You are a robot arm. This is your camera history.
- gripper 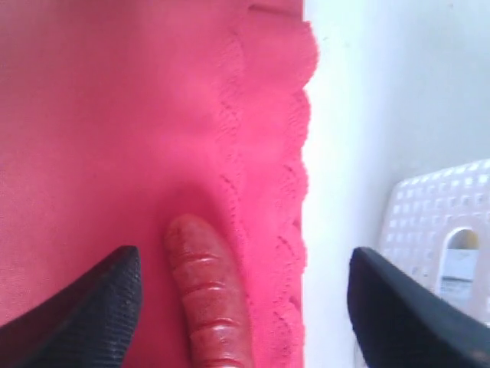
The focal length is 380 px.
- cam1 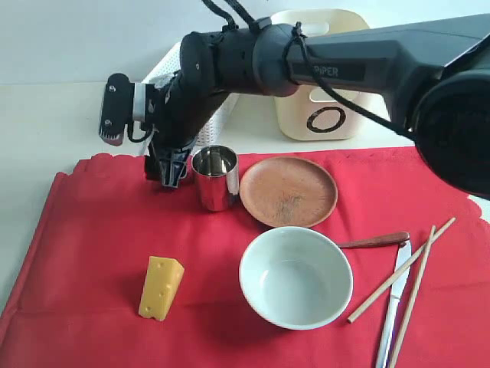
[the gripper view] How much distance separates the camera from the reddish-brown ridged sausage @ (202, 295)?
16.3 centimeters.

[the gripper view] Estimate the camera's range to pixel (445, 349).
6.8 centimeters.

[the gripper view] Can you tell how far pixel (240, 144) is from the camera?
19.5 centimeters.

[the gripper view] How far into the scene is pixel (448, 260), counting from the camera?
18.2 centimeters.

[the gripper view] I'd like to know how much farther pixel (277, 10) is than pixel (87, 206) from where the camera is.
3.2 centimeters.

